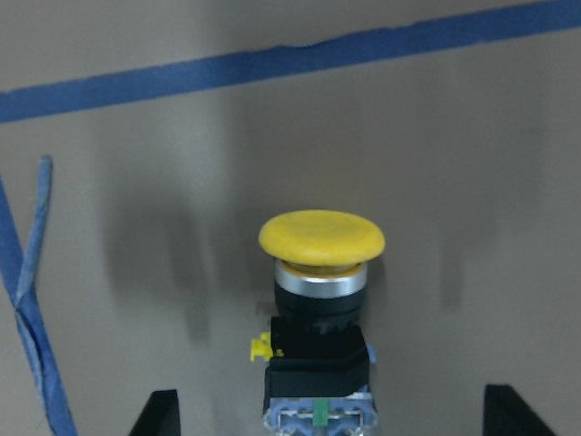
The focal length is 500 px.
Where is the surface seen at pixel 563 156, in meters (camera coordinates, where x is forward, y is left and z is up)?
(0.169, -0.093, 0.021)

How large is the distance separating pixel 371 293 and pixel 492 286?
4.4 centimetres

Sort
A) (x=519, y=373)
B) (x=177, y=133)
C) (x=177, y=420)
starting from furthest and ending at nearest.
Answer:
(x=519, y=373)
(x=177, y=133)
(x=177, y=420)

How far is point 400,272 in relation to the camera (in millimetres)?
177

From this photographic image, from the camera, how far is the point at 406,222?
0.173 m

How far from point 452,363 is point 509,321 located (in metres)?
0.026

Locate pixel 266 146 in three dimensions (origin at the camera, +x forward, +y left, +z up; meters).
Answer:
(0.166, 0.008, 0.024)

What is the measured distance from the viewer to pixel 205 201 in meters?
0.170

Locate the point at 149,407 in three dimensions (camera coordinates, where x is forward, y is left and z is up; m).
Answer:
(0.134, 0.038, -0.051)

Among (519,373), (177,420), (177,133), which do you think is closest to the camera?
(177,420)

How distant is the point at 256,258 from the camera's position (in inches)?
6.91

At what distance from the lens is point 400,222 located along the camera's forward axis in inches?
6.79

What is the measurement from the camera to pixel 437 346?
0.604ft

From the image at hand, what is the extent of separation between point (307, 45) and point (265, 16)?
0.016 metres

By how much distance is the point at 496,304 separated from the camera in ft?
0.593

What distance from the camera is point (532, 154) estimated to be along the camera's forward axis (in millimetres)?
168

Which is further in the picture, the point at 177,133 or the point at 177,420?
the point at 177,133

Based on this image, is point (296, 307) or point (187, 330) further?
point (187, 330)

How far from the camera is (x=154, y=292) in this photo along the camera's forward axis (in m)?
0.178

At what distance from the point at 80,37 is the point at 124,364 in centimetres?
11.5

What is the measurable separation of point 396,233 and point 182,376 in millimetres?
95

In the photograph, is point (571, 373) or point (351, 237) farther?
point (571, 373)

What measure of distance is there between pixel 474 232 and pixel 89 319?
141 mm
